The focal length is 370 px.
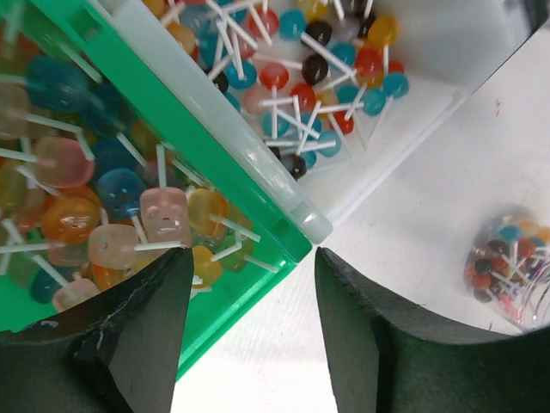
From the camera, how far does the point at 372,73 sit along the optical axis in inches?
7.86

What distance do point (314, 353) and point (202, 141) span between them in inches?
8.62

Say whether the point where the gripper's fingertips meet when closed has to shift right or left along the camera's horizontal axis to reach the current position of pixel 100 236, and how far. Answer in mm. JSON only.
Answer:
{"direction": "left", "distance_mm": 66}

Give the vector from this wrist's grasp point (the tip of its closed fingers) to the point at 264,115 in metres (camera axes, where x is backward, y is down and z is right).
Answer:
(-0.037, -0.065, 0.004)

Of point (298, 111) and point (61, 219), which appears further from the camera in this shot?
point (298, 111)

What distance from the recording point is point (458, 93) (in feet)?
0.638

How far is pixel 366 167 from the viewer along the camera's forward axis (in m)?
0.213

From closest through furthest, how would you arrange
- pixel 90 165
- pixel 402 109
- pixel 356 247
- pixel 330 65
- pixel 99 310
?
pixel 99 310 < pixel 90 165 < pixel 330 65 < pixel 402 109 < pixel 356 247

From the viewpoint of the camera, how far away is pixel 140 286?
0.098m

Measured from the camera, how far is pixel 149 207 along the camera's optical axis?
0.157 m

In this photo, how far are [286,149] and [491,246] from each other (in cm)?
21.1

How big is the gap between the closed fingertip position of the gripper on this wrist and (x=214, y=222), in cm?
3.5

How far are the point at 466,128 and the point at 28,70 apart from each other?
0.857 feet

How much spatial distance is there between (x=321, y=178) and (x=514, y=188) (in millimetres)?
193

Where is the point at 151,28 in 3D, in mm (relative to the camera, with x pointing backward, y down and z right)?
(-105, -51, -35)

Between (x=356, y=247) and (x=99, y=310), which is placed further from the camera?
(x=356, y=247)

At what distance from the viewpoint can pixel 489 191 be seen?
11.70 inches

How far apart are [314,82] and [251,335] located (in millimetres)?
171

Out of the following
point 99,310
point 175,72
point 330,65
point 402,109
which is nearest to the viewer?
point 99,310

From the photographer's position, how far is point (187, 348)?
7.41 inches

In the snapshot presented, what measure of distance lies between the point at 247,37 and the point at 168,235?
0.095 meters

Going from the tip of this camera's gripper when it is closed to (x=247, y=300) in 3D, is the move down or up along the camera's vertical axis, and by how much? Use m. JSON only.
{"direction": "down", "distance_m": 0.029}

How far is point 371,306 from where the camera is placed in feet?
0.285

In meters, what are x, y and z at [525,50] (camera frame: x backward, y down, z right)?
(-0.263, -0.107, 0.172)

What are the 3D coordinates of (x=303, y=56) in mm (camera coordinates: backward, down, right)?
(-186, -74, 14)

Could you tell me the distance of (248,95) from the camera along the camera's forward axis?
18.1 centimetres
